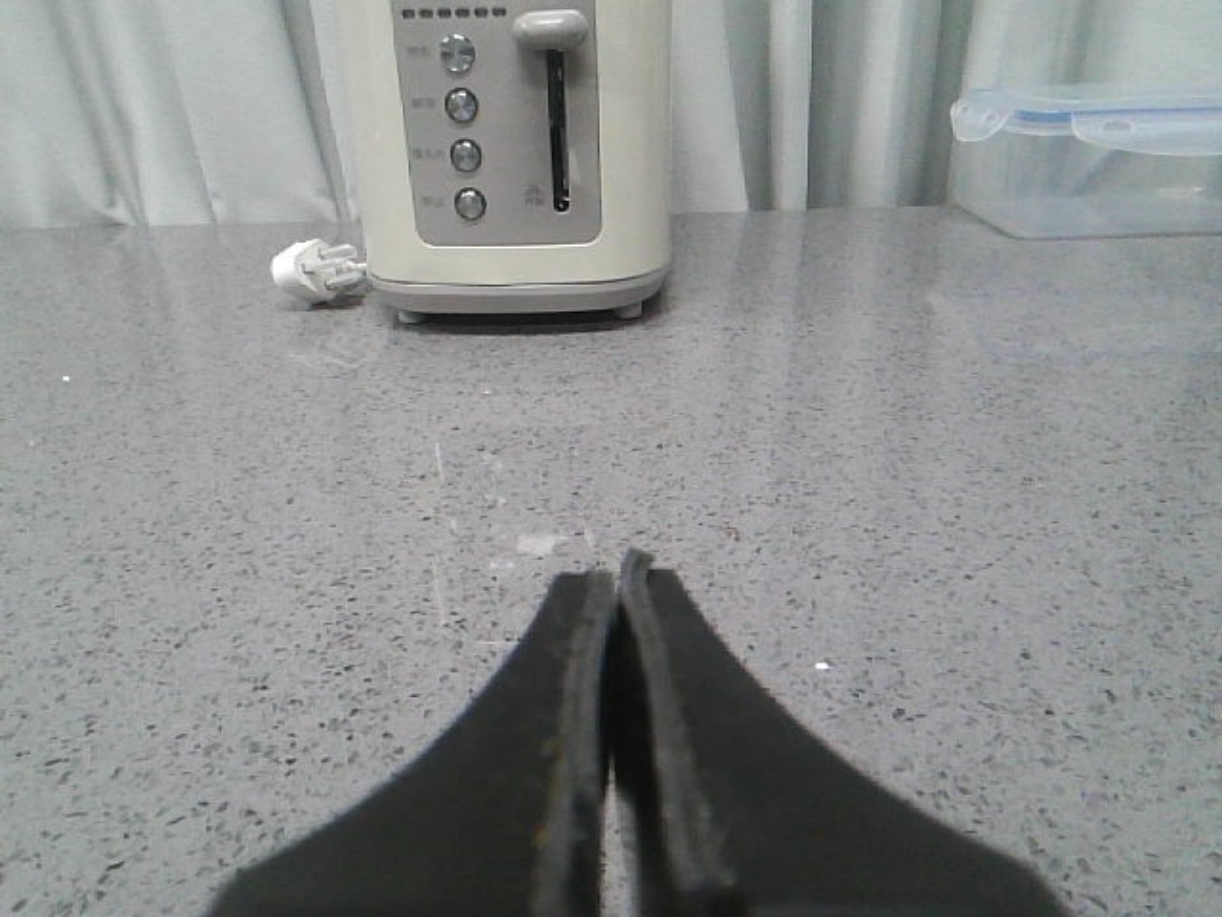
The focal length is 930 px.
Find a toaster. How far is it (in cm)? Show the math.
Position in the image: (518, 155)
Edges: (356, 161), (671, 161)
Apparent span = 671 - 356 = 315 px
Real span: about 14.2 cm
Distance from the camera = focal length * real span / apparent span = 930 * 14.2 / 315 = 41.9 cm
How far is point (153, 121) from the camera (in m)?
0.647
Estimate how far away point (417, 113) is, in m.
0.401
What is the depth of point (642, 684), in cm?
9.4
